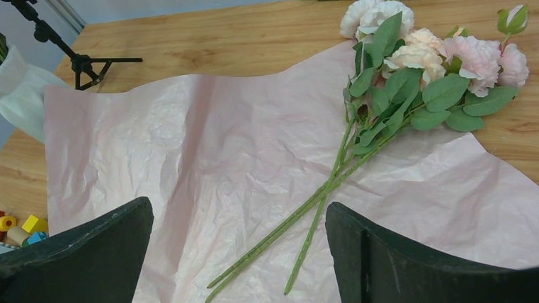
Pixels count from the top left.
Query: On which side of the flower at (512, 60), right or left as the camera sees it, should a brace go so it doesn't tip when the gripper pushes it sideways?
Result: right
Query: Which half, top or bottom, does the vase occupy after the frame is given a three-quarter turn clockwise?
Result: bottom
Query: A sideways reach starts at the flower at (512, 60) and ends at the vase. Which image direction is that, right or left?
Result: left
